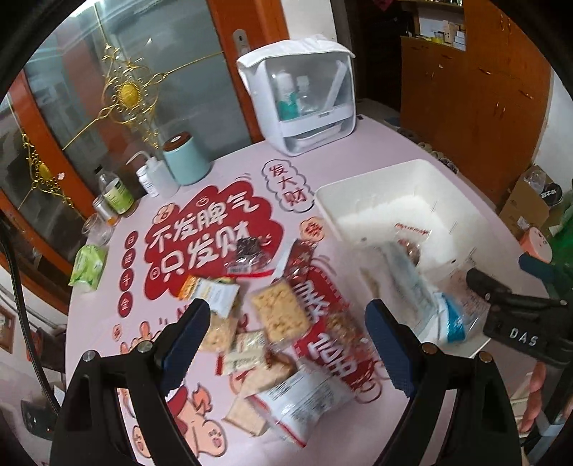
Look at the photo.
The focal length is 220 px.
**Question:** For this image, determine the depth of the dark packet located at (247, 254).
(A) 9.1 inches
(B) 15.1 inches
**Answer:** (B)

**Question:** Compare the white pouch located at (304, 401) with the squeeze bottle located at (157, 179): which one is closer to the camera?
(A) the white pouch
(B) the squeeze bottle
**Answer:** (A)

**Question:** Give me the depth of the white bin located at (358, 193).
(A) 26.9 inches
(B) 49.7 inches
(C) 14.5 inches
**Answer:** (C)

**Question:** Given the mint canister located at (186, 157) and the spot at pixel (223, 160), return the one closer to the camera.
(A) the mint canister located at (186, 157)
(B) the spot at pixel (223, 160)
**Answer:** (A)

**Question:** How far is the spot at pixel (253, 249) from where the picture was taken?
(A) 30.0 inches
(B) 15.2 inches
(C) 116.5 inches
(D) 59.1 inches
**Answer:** (B)

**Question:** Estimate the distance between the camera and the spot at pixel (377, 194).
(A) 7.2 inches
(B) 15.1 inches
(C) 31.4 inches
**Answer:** (B)

